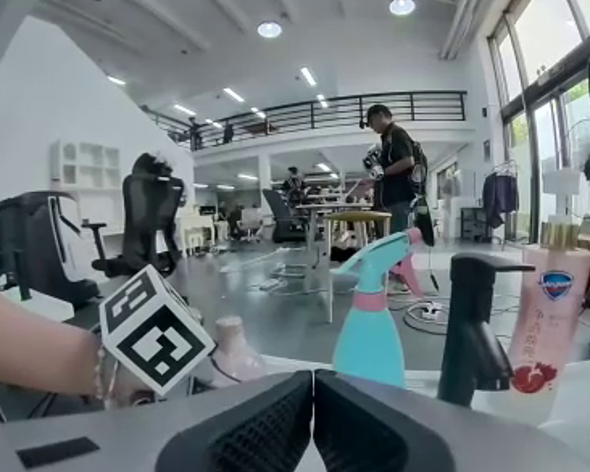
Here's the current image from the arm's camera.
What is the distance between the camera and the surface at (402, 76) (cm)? It's 516.1 centimeters away.
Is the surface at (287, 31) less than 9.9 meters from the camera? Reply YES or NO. YES.
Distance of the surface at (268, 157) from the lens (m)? Approximately 6.131 meters.
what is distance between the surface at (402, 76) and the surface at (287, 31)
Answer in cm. About 311.6 centimeters, straight-line.
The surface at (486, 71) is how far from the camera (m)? Looks like 3.753 meters.
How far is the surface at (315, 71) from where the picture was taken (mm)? The depth is 5563 millimeters.
